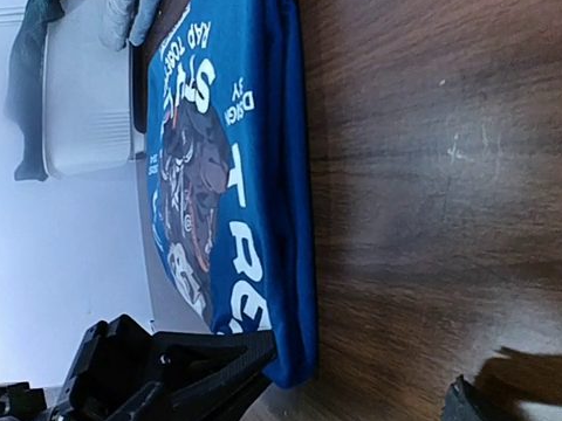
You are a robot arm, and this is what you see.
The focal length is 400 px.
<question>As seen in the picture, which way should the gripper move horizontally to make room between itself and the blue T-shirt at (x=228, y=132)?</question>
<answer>Right.</answer>
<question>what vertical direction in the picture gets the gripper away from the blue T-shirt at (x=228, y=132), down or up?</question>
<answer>Down.</answer>
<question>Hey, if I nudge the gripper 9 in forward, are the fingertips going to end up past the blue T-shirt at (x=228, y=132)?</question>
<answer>Yep.</answer>
